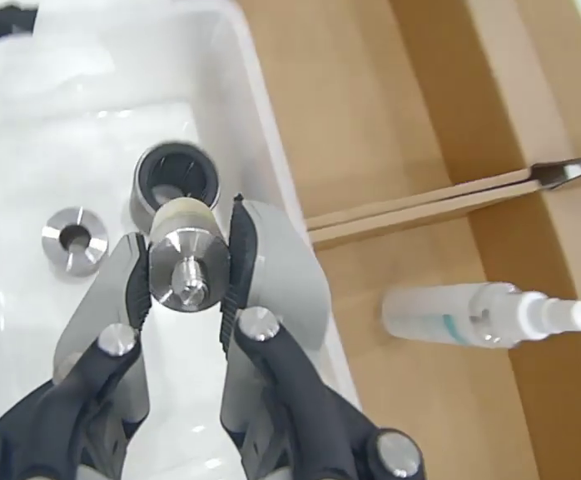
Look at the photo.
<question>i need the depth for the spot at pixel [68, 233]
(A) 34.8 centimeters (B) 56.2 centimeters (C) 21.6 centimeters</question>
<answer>C</answer>
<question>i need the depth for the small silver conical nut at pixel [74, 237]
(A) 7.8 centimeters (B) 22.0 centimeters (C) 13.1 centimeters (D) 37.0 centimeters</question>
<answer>B</answer>
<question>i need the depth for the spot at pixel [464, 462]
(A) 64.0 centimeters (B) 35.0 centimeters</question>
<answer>B</answer>
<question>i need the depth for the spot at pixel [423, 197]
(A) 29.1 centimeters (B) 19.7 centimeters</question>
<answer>A</answer>
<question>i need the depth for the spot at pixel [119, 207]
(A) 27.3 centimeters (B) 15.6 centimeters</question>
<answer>A</answer>
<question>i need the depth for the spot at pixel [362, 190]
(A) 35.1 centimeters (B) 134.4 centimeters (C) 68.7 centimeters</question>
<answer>A</answer>
